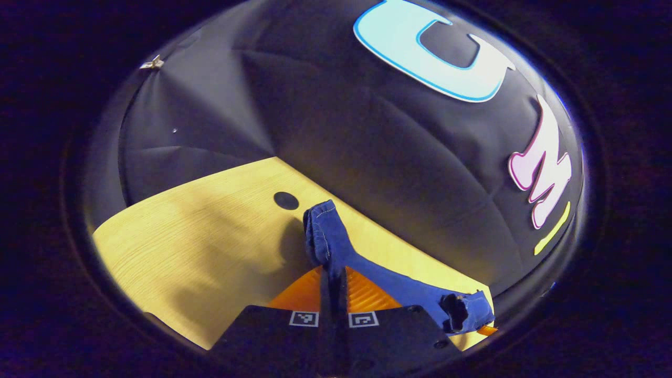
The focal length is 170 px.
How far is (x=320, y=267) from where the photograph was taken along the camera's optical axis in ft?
0.436

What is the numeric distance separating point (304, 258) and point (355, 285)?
12.6cm

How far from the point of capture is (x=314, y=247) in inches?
6.16

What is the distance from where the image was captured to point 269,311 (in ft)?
0.192

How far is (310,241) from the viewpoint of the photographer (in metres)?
0.163

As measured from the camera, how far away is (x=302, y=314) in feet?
0.198

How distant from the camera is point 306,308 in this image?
0.070m

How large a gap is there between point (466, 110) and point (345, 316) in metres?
0.353

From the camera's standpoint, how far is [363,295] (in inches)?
3.49

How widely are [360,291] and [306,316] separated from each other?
0.047 m

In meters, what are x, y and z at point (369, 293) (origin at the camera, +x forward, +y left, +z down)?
(0.090, -0.023, 0.077)

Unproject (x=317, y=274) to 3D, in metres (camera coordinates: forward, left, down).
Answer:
(0.120, 0.014, 0.077)

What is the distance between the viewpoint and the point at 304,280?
10.8 centimetres

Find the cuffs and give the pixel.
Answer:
(321, 231)
